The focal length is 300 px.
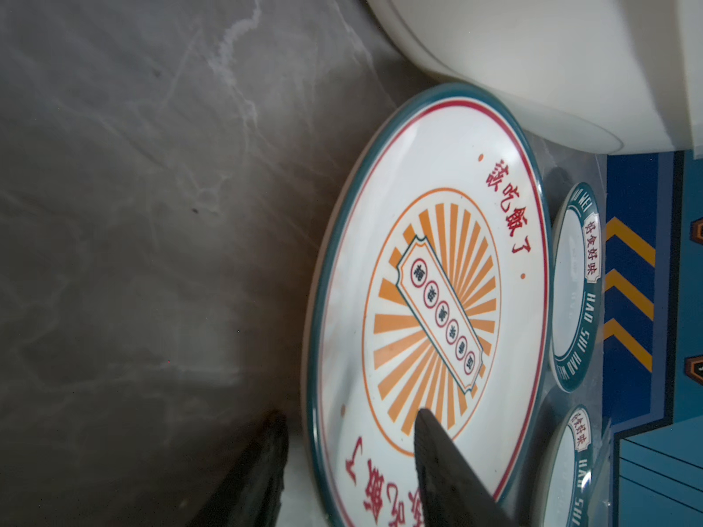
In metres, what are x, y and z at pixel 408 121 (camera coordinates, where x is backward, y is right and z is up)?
(-0.101, 0.020, 0.046)

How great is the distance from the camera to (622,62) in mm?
91

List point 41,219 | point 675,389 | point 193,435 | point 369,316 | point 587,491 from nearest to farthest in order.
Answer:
point 41,219
point 193,435
point 369,316
point 587,491
point 675,389

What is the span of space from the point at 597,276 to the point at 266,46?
0.400m

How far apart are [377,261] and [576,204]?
0.277 meters

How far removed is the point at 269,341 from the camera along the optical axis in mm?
96

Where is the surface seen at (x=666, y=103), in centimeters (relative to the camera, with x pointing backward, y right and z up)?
(-11.6, 12.4, 5.9)

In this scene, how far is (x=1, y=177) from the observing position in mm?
57

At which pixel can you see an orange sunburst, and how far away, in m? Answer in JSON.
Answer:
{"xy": [432, 273], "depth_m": 0.142}

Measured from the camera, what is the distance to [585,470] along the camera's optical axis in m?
0.345

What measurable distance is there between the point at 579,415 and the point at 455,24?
0.382m

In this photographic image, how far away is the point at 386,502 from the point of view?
0.113m

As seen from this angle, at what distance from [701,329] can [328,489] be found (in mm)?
642

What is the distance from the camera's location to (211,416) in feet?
0.279

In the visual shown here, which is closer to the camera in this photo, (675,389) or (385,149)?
(385,149)

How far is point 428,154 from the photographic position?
4.88 inches

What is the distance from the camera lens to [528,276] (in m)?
0.200

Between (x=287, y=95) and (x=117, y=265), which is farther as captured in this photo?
(x=287, y=95)
